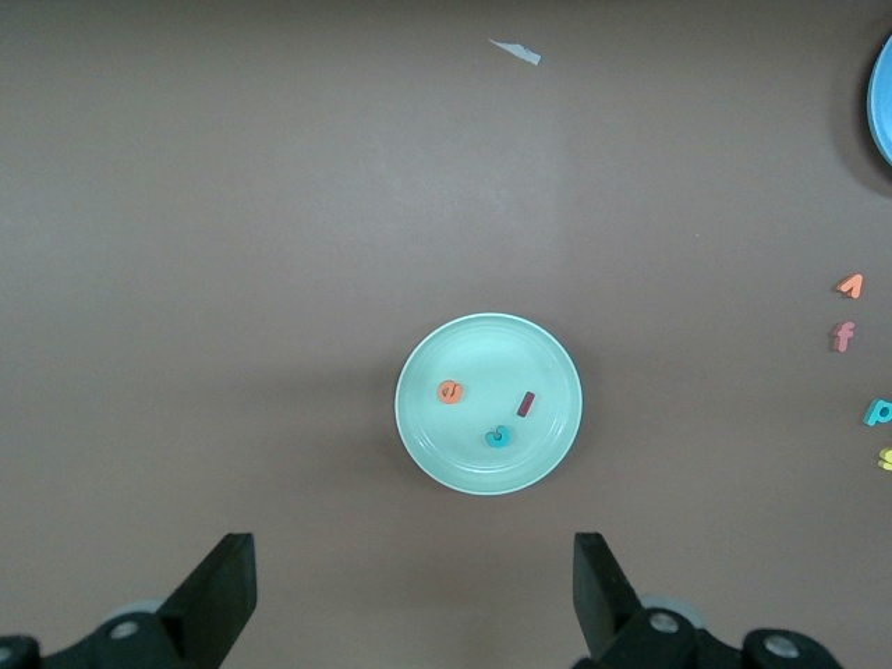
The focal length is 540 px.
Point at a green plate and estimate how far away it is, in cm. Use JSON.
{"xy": [475, 445], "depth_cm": 59.7}
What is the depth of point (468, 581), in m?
0.625
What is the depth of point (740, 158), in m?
0.565
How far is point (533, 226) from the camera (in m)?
0.571
